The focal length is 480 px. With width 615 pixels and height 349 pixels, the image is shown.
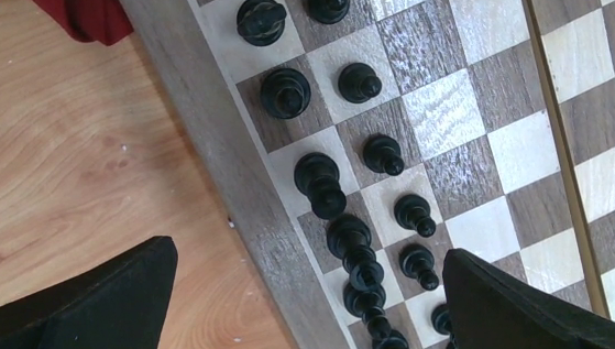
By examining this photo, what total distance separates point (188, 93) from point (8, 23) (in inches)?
3.24

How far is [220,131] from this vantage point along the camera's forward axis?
0.191 meters

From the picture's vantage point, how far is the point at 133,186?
0.219 m

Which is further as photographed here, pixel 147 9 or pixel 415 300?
pixel 415 300

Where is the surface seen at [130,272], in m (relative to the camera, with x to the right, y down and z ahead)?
(-0.042, 0.023, 0.113)

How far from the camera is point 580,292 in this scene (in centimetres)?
23.4

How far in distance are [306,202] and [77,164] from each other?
0.104 m

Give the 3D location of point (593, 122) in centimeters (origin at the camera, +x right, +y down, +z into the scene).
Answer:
(12.6, -2.3, 20.8)

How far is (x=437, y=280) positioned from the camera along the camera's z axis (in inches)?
8.05

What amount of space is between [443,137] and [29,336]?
17.0cm

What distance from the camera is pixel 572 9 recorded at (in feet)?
0.635

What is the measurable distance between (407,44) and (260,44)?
0.192 feet

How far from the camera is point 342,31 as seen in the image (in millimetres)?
185

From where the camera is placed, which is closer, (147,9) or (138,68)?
(147,9)

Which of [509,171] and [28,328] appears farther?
[509,171]

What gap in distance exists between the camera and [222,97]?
187 mm

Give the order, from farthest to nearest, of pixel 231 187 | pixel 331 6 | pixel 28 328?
pixel 231 187 > pixel 331 6 > pixel 28 328

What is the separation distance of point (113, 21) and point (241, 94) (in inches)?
2.40

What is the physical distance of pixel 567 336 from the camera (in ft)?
0.251

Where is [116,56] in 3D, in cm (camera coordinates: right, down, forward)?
(-8.1, -5.0, 20.3)

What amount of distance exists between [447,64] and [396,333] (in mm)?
125

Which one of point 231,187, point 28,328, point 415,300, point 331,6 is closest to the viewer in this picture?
point 28,328

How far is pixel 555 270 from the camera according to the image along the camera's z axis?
0.228 meters
